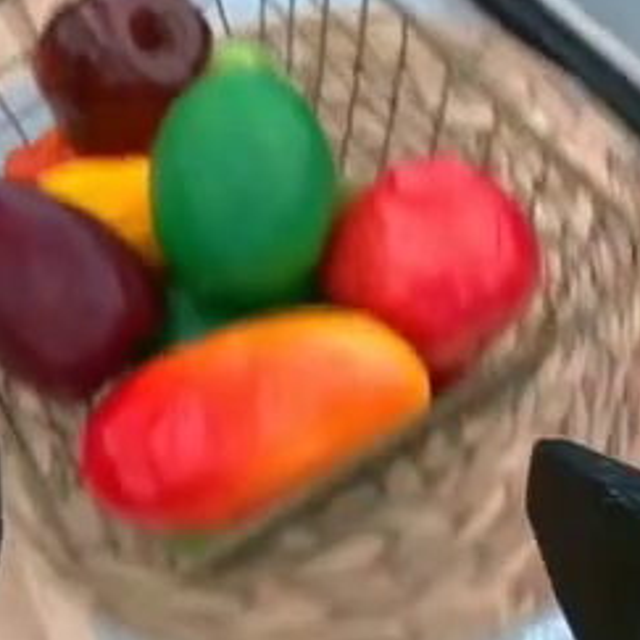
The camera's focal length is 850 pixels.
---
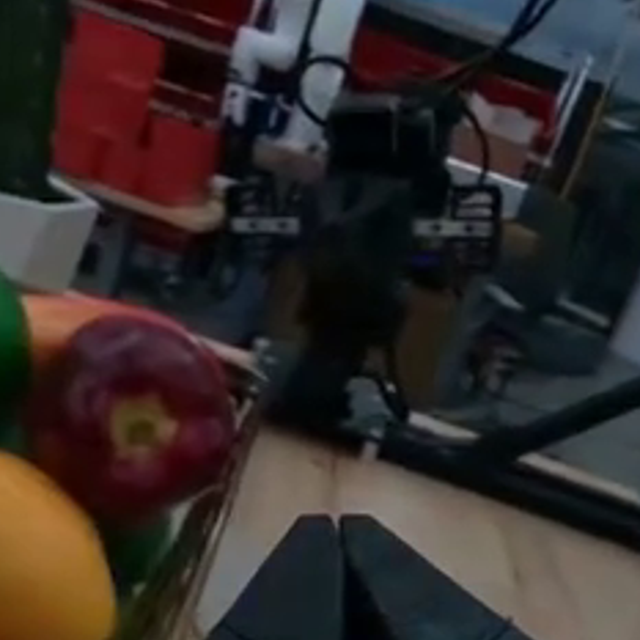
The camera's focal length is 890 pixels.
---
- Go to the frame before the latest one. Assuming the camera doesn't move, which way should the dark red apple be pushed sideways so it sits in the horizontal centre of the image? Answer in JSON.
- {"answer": "right"}
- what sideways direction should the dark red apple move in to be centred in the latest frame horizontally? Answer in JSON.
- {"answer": "right"}
